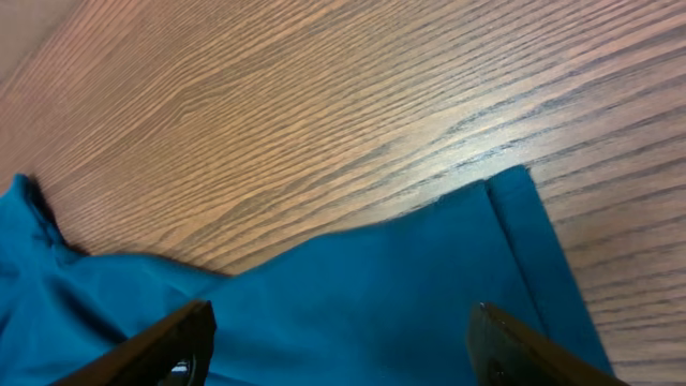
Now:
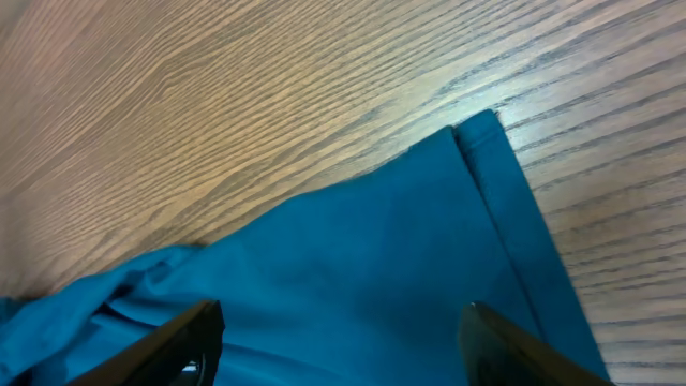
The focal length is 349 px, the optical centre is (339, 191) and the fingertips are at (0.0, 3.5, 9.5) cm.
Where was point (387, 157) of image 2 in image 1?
[395, 191]
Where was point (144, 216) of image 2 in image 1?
[154, 236]
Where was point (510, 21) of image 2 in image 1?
[516, 69]
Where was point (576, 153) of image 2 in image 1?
[577, 196]
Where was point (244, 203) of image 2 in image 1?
[255, 228]
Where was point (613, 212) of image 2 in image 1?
[614, 254]
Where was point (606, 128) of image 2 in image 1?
[606, 173]
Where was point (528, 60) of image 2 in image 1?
[533, 106]
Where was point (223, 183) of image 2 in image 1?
[235, 208]
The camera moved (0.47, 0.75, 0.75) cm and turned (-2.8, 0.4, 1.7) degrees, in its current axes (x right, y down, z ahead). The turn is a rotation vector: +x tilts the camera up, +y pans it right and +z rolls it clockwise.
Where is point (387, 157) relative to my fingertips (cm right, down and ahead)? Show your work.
In image 1: (395, 191)
Lens distortion: small
Corrected for the turn = (395, 191) rotated by (2.8, -0.4, -1.7) degrees = (392, 172)
Disparity in y = 172 - 157 = 15 px
Pixels from centre = 172 - 191 = -19 px
Depth = (focal length × move down - pixels from centre × move ahead) / disparity = (349 × 0.75 - (-19) × 0.75) / 15 = (261.75 - (-14.25)) / 15 = 276 / 15 = 18.4 cm
Right of the camera = (x - centre x) × depth / focal length = (387 - 339) × 18.4 / 349 = 2.5 cm
Down from the camera = (y - centre y) × depth / focal length = (157 - 191) × 18.4 / 349 = -1.8 cm
From the fingertips = (right, down, depth) - fingertips = (2.5, -1.8, 18.4) - (0.0, 3.5, 9.5) = (2.5, -5.3, 8.9) cm
Between the fingers? no
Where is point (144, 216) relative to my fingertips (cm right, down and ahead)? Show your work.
In image 1: (154, 236)
Lens distortion: small
Corrected for the turn = (154, 236) rotated by (2.8, -0.4, -1.7) degrees = (153, 224)
Disparity in x = 153 - 144 = 9 px, too small to triangulate
Depth ≈ 28.5 cm
Right of the camera ≈ -16.1 cm
Down from the camera ≈ 2.0 cm
From the fingertips = (right, down, depth) - fingertips = (-16.1, 2.0, 28.5) - (0.0, 3.5, 9.5) = (-16.1, -1.5, 19.0) cm
Between the fingers? no
